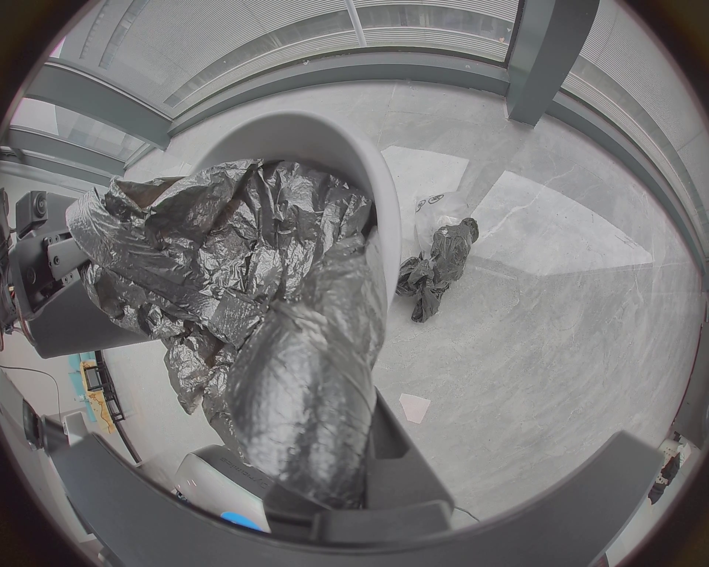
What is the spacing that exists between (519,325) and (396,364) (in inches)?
9.02

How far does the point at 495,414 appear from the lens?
0.858 ft

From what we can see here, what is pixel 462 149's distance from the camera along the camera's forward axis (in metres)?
0.293

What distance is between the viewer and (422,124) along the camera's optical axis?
0.312 metres

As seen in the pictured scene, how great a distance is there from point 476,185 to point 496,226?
0.083m

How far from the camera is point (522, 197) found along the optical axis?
0.264 metres

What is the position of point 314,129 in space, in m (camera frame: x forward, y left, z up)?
(0.103, 0.026, 0.100)

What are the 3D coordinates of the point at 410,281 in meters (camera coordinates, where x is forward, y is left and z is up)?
(0.257, -0.077, 0.003)

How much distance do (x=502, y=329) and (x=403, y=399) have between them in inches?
8.44

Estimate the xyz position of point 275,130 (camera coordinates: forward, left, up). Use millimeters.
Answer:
(111, 58, 113)

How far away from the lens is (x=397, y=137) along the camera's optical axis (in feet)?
1.071

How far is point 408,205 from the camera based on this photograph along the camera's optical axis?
32.0 centimetres

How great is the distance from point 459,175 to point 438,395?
1.314 feet

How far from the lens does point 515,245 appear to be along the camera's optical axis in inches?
10.60

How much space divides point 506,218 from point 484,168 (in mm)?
103

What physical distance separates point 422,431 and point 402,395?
92mm

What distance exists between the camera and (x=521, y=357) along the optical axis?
25.7 cm

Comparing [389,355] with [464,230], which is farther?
[389,355]

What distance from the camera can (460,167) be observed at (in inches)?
11.63

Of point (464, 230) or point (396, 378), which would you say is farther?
point (396, 378)
